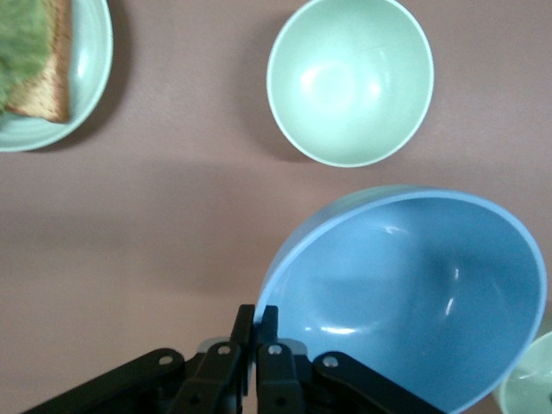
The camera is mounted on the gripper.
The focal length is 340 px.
Operator: Which is farther away in this picture, the point at column 285, row 50 or the point at column 455, row 282?
Robot: The more distant is the point at column 285, row 50.
Operator: Checking: how far is the point at column 440, row 113 from my camera right now?
Robot: Close to 33.1 cm.
Operator: Which is nearer in depth, the point at column 149, row 82 or the point at column 460, row 387?
Robot: Should be the point at column 460, row 387.
Operator: What's the range from the camera to the point at column 523, row 102?
Robot: The camera is 33.4 cm from the point at column 523, row 102.
Operator: For this image, determine the depth of the point at column 285, row 14.
Robot: About 30.1 cm from the camera.
Operator: what is distance between the point at column 523, row 102 and the point at column 285, row 14
Robot: About 25.1 cm.
